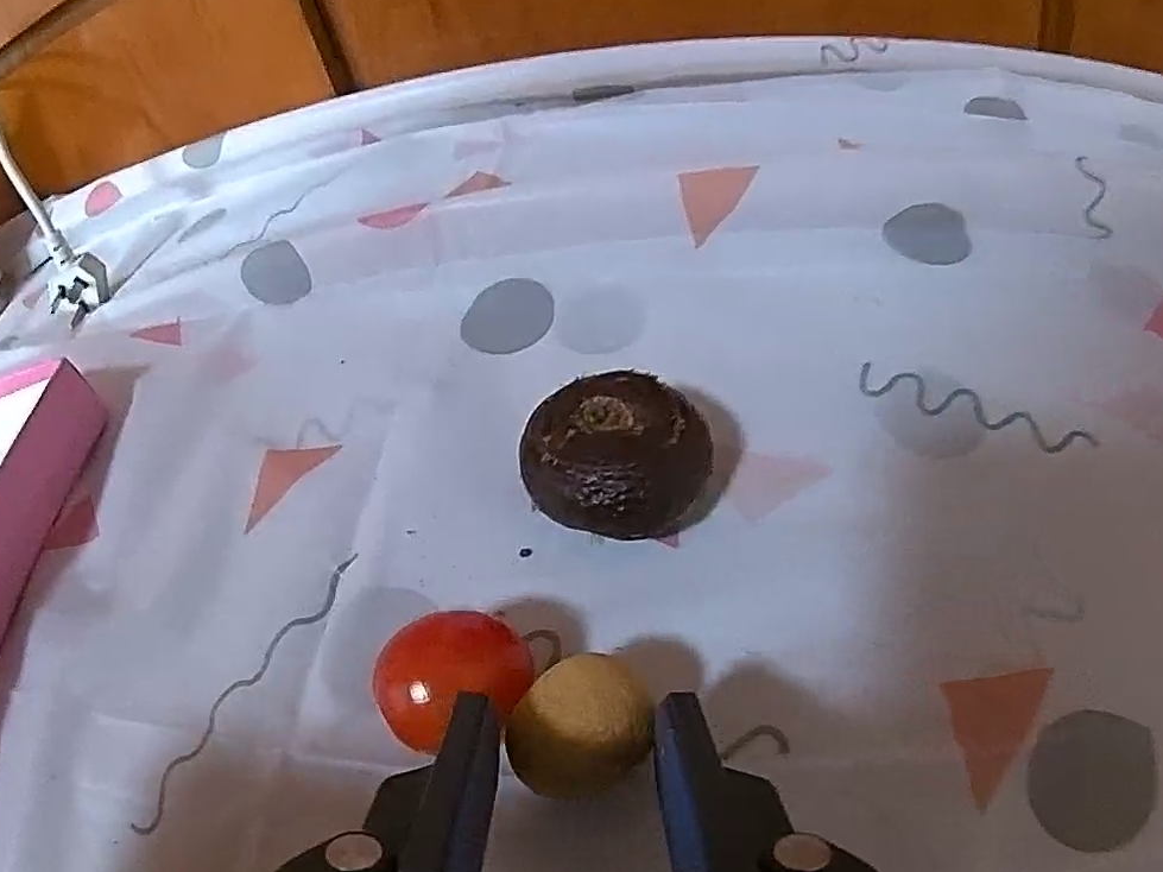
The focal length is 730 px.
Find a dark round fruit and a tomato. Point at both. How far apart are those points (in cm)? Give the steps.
Dark round fruit: pixel (613, 453), depth ~ 15.6 cm
Tomato: pixel (442, 656), depth ~ 13.0 cm
Offset in the image plane ~ 5.1 cm
Depth offset = 15.6 - 13.0 = 2.6 cm
Distance = sqrt(offset in the image plane**2 + depth offset**2) = sqrt(5.1**2 + 2.6**2) = 5.7 cm
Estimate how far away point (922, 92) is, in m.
0.258
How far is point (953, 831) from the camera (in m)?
0.109
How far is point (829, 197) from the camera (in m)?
0.206
